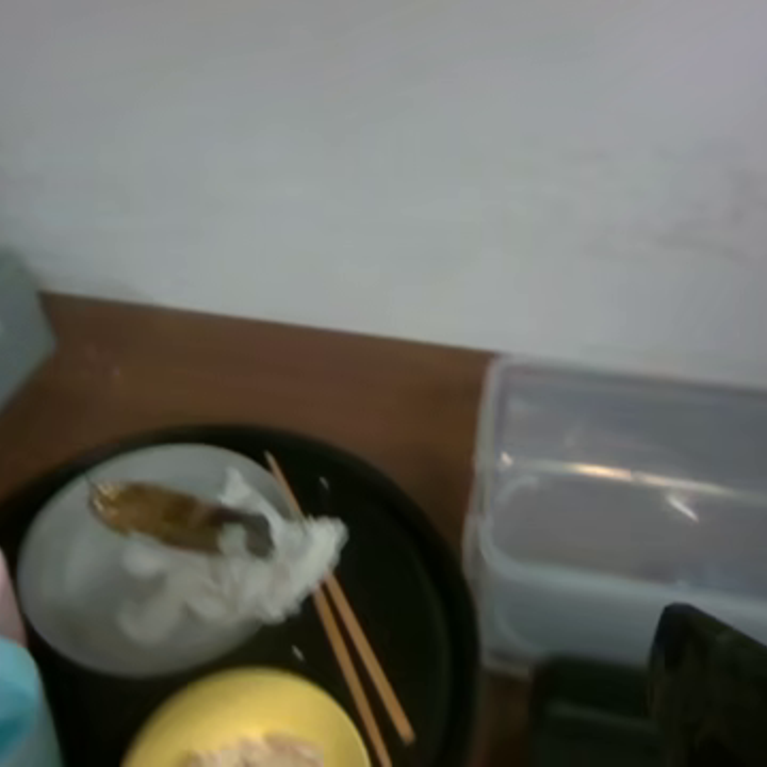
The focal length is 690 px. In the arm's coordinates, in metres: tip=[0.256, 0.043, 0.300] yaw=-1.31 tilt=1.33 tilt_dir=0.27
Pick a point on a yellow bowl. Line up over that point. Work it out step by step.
Yellow bowl: pixel (250, 702)
Going straight down, the gripper lands: below the picture
Offset right in the picture ≈ -0.045 m
Offset up in the picture ≈ 0.128 m
Picture right, in the arm's axes = (cos(yaw), sin(yaw)) = (cos(-1.31), sin(-1.31)) = (0.258, -0.966)
Picture up, in the arm's axes = (-sin(yaw), cos(yaw)) = (0.966, 0.258)
Move = offset right · picture right + offset up · picture up = -0.045 · (0.258, -0.966) + 0.128 · (0.966, 0.258) = (0.112, 0.076) m
Target = tip + move = (0.256, 0.043) + (0.112, 0.076) = (0.368, 0.119) m
Distance to move = √(0.112² + 0.076²) = 0.135 m
Lined up already (within 0.02 m)? 0.135 ≥ 0.02, so no
